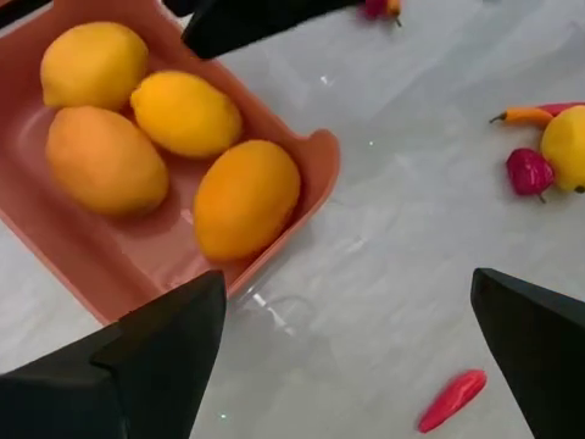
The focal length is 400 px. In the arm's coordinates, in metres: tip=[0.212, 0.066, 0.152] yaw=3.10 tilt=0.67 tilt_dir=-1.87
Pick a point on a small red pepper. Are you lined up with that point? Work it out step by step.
Small red pepper: at (530, 171)
Spot straight below the gripper: (280, 320)
Offset right in the picture ≈ 0.183 m
Offset up in the picture ≈ 0.108 m
Picture right, in the arm's axes = (cos(yaw), sin(yaw)) = (cos(3.10), sin(3.10)) = (-0.999, 0.042)
Picture up, in the arm's axes = (-sin(yaw), cos(yaw)) = (-0.042, -0.999)
Move = offset right × picture right + offset up × picture up = 0.183 × (-0.999, 0.042) + 0.108 × (-0.042, -0.999) = (-0.187, -0.100) m
New position = tip + move = (0.212, 0.066) + (-0.187, -0.100) = (0.025, -0.034) m
Distance to move = √((-0.187)² + (-0.100)²) = 0.212 m
Lined up (within 0.02 m)? 0.212 ≥ 0.02, so no
